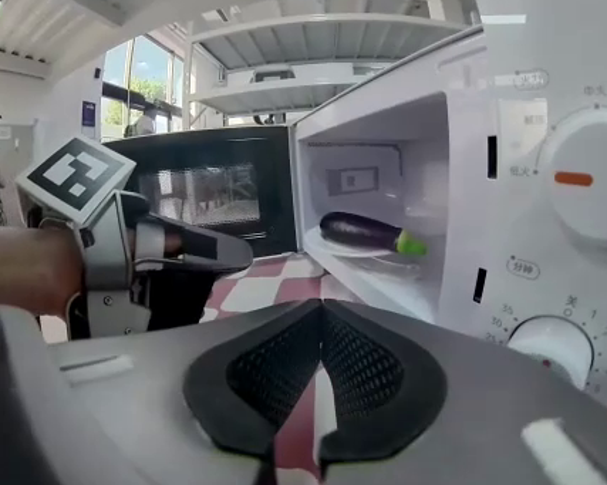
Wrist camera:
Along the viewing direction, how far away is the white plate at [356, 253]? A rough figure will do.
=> 0.26 m
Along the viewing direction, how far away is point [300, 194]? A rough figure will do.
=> 0.37 m
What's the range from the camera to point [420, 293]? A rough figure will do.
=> 0.20 m
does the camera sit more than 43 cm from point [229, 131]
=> no
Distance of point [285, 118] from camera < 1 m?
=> no
